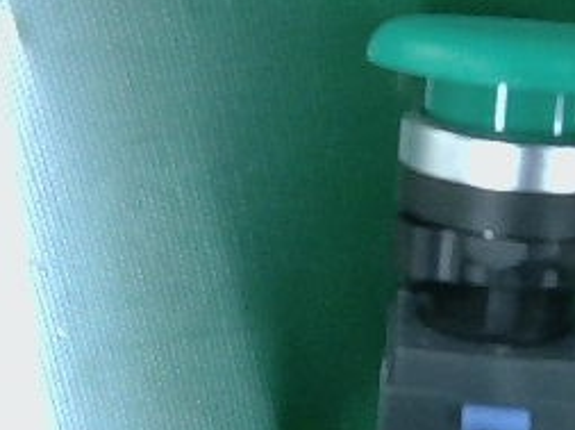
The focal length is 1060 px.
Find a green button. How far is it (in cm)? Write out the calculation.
Position in the image: (505, 76)
Edges: (517, 134), (527, 21)
Span in pixels = sqrt((527 - 517)**2 + (134 - 21)**2) = 113 px
Actual span ~ 1.5 cm
Distance = focal length * actual span / span in pixels = 1060 * 1.5 / 113 = 14.1 cm
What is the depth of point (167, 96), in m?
0.154
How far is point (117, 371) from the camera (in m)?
0.167
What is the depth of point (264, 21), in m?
0.151
